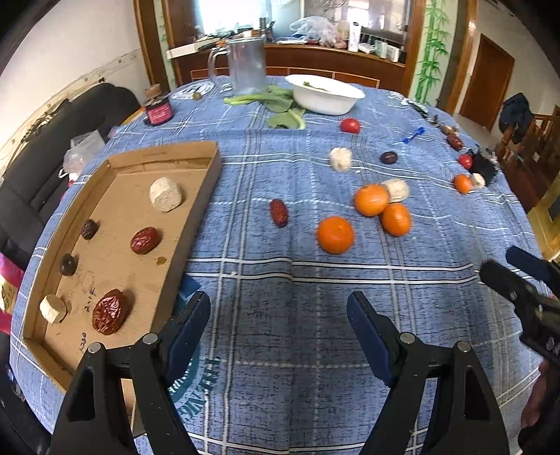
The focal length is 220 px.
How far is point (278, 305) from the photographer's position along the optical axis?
16.3 cm

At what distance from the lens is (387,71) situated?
2.060 ft

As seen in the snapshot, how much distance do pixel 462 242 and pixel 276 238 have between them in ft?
0.743

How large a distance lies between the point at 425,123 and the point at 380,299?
0.447 metres

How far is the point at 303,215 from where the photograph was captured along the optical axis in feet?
0.698

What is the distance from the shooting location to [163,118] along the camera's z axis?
0.357m

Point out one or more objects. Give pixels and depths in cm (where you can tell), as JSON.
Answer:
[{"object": "dark round date", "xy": [67, 264]}, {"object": "red cherry tomato", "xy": [350, 125], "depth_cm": 29.8}, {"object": "bigger pale chunk", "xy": [165, 194], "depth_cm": 19.9}, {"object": "large wrinkled red date", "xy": [109, 317], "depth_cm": 12.8}, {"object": "small dark date", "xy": [89, 229]}, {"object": "small pale beige chunk", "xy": [53, 308]}]

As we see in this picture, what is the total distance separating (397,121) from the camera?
35.6cm

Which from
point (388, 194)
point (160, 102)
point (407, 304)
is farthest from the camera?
point (160, 102)

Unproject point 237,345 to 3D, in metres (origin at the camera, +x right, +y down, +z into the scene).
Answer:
(-0.031, 0.083, 0.144)

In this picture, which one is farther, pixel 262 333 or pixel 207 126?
pixel 207 126

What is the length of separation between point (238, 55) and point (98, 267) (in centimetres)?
43.4

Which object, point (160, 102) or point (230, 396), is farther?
point (160, 102)

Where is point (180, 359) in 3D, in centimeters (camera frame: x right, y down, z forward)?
(-3.9, 4.9, 6.8)

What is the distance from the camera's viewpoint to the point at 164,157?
246 millimetres

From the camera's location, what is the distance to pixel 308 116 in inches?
13.43

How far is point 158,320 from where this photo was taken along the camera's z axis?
128mm

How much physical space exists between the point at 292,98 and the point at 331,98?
100 millimetres
